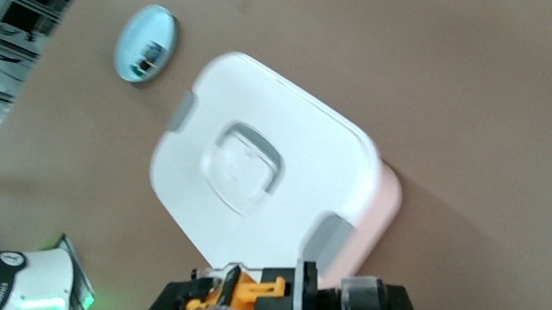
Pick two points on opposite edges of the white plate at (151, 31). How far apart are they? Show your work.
True size ≈ 18.2 cm
Opposite edges: (127, 81), (164, 8)
Size in pixels = √((164 - 127)² + (81 - 8)²) = 82 px
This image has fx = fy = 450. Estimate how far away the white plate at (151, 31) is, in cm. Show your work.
Distance = focal length · true size / size in pixels = 450 · 18.2 / 82 = 99.9 cm
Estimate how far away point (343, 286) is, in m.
0.144
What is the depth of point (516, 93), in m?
0.554
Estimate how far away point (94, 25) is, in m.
1.177
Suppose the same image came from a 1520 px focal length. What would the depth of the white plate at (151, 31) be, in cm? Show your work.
Distance = focal length · true size / size in pixels = 1520 · 18.2 / 82 = 337.4 cm
